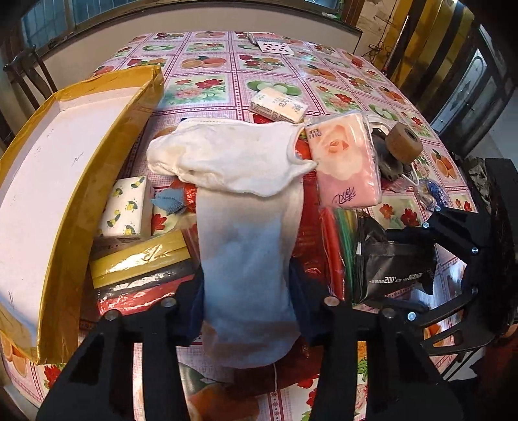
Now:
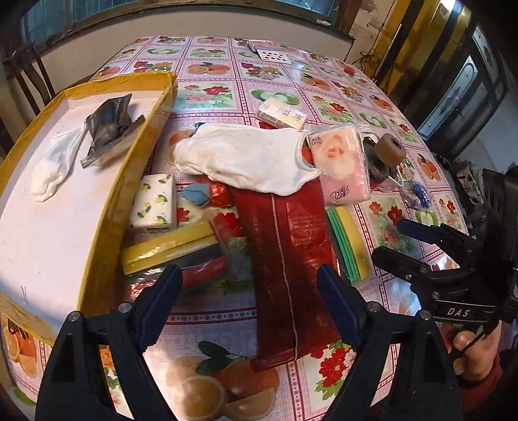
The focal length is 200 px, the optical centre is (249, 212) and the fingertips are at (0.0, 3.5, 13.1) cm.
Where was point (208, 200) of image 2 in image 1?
[184, 207]
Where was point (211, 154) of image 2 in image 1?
[181, 151]
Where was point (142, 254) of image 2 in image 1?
[111, 267]
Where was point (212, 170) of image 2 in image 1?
[182, 169]
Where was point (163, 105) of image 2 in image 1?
[143, 101]
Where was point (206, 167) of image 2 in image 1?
[176, 166]
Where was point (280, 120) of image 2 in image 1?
[275, 112]
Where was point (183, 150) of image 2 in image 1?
[154, 147]
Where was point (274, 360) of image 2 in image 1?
[253, 388]
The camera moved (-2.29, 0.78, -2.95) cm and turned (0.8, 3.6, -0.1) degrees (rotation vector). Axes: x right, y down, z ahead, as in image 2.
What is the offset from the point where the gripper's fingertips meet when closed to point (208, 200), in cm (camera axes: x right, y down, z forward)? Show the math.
In image 1: (184, 207)
Lens distortion: small
Corrected for the turn = (184, 207) rotated by (-0.8, -3.6, 0.1) degrees = (170, 210)
Parallax in x = 170 - 208 = -38 px
Pixels from centre = 170 - 249 = -79 px
Depth = (focal length * move right - pixels from centre * move ahead) / parallax = (200 * (-2.29) - (-79) * (-2.95)) / (-38) = (-458 - 233.05) / (-38) = -691.05 / (-38) = 18.2 cm
Right of the camera = (x - centre x) * depth / focal length = (208 - 249) * 18.2 / 200 = -3.7 cm
Down from the camera = (y - centre y) * depth / focal length = (200 - 212) * 18.2 / 200 = -1.1 cm
Offset = (right, down, depth) - fingertips = (-3.7, -1.1, 18.2) - (0.0, 3.5, 13.1) = (-3.7, -4.6, 5.1) cm
Between the fingers? no
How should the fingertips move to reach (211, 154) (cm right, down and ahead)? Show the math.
In image 1: (181, 151)
Lens distortion: small
Corrected for the turn = (181, 151) rotated by (-0.8, -3.6, 0.1) degrees = (167, 152)
Parallax in x = 167 - 211 = -44 px
Pixels from centre = 167 - 249 = -82 px
Depth = (focal length * move right - pixels from centre * move ahead) / parallax = (200 * (-2.29) - (-82) * (-2.95)) / (-44) = (-458 - 241.9) / (-44) = -699.9 / (-44) = 15.9 cm
Right of the camera: about -3.1 cm
Down from the camera: about -4.8 cm
Offset = (right, down, depth) - fingertips = (-3.1, -4.8, 15.9) - (0.0, 3.5, 13.1) = (-3.1, -8.3, 2.8) cm
Between the fingers? no
